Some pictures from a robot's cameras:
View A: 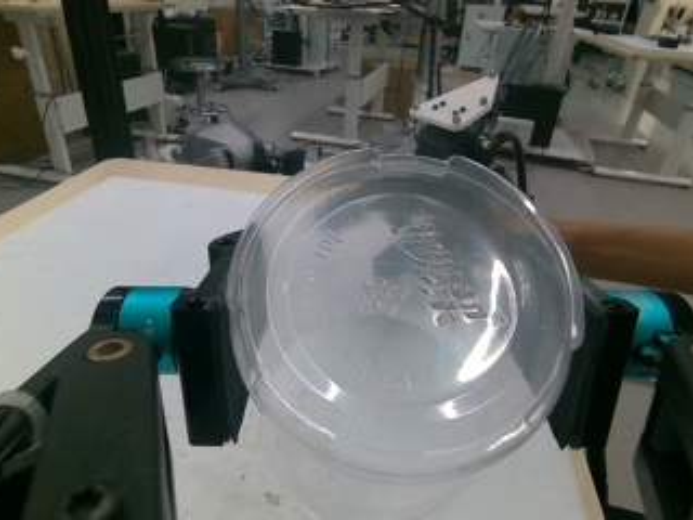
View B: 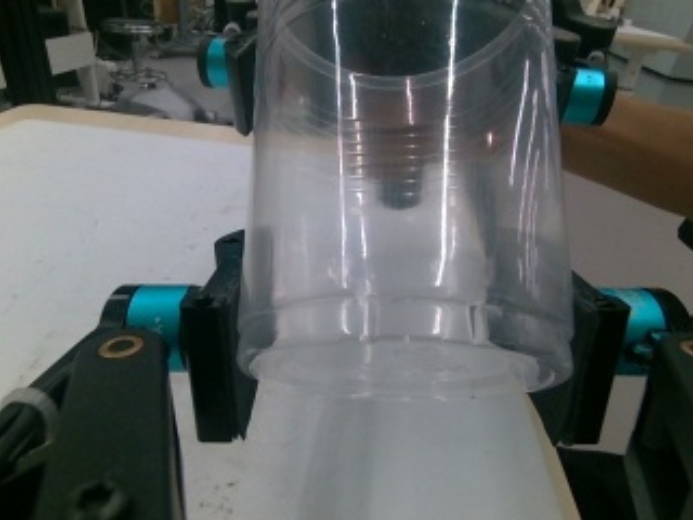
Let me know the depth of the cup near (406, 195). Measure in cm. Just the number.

7.7

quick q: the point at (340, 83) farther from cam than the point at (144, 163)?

no

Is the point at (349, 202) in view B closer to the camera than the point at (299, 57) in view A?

yes

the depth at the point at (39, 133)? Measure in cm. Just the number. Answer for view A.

222.8

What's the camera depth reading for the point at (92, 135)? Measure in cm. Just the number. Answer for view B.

51.5

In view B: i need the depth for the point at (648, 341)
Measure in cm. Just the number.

8.5

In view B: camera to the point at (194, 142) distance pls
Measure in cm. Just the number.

53.3

